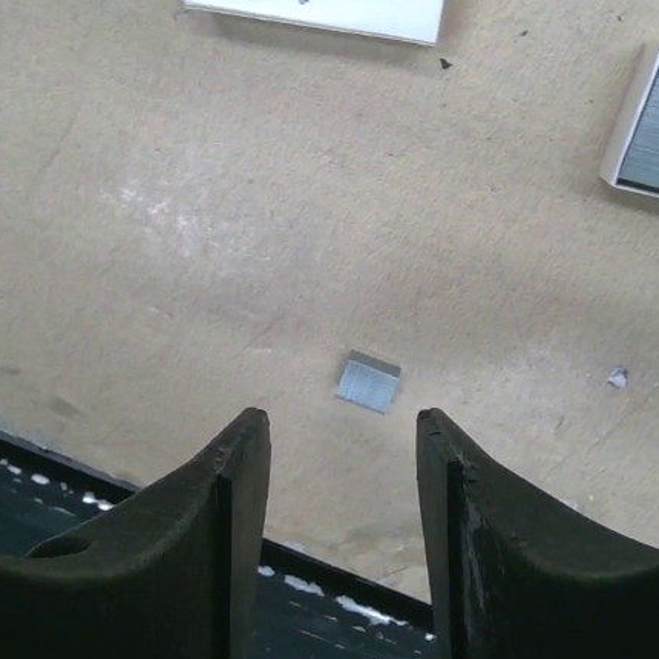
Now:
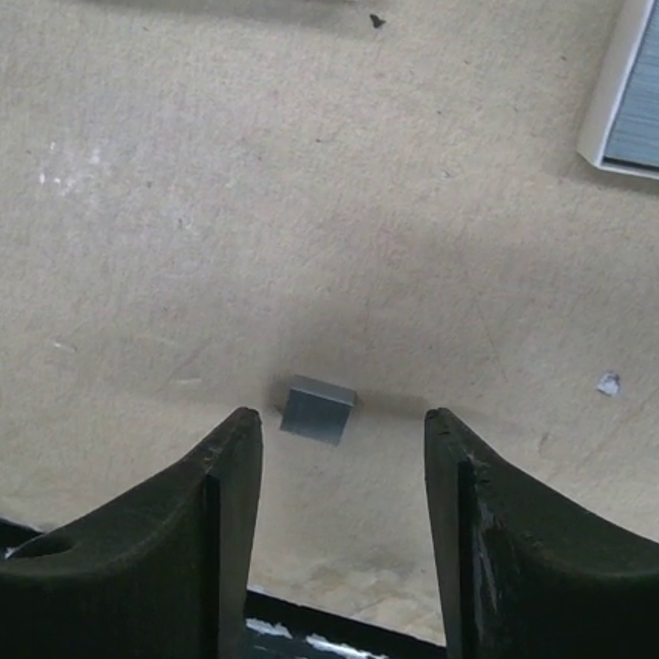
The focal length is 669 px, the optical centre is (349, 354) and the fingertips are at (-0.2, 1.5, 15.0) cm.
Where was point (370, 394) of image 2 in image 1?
[413, 371]
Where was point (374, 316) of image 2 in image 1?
[423, 303]
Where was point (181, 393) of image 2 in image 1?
[254, 360]
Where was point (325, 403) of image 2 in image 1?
[376, 377]
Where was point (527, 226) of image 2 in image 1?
[555, 235]
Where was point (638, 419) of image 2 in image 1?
[642, 410]
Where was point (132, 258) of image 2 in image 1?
[229, 241]
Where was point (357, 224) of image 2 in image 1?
[416, 225]
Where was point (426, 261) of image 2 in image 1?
[470, 259]
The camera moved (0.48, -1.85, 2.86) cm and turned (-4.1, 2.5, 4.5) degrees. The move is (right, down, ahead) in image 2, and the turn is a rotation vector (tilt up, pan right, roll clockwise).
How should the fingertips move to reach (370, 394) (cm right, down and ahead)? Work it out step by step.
Same point in image 1: (413, 371)
Lens distortion: small
Corrected for the turn = (413, 371) rotated by (4.1, -2.5, -4.5) degrees = (383, 319)
Parallax in y = 319 - 394 = -75 px
Pixels from centre = 319 - 354 = -35 px
Depth = (focal length * move down - pixels from centre * move ahead) / parallax = (669 * (-1.85) - (-35) * 2.86) / (-75) = (-1237.65 - (-100.1)) / (-75) = -1137.55 / (-75) = 15.2 cm
Right of the camera = (x - centre x) * depth / focal length = (370 - 349) * 15.2 / 669 = 0.5 cm
Down from the camera = (y - centre y) * depth / focal length = (394 - 354) * 15.2 / 669 = 0.9 cm
Offset = (right, down, depth) - fingertips = (0.5, 0.9, 15.2) - (-0.2, 1.5, 15.0) = (0.7, -0.6, 0.2) cm
Between the fingers? maybe
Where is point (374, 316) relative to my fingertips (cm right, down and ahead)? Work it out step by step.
Same point in image 1: (423, 303)
Lens distortion: small
Corrected for the turn = (423, 303) rotated by (4.1, -2.5, -4.5) degrees = (388, 250)
Parallax in y = 250 - 316 = -66 px
Pixels from centre = 250 - 354 = -104 px
Depth = (focal length * move down - pixels from centre * move ahead) / parallax = (669 * (-1.85) - (-104) * 2.86) / (-66) = (-1237.65 - (-297.44)) / (-66) = -940.21 / (-66) = 14.2 cm
Right of the camera = (x - centre x) * depth / focal length = (374 - 349) * 14.2 / 669 = 0.5 cm
Down from the camera = (y - centre y) * depth / focal length = (316 - 354) * 14.2 / 669 = -0.8 cm
Offset = (right, down, depth) - fingertips = (0.5, -0.8, 14.2) - (-0.2, 1.5, 15.0) = (0.7, -2.3, -0.8) cm
Between the fingers? no
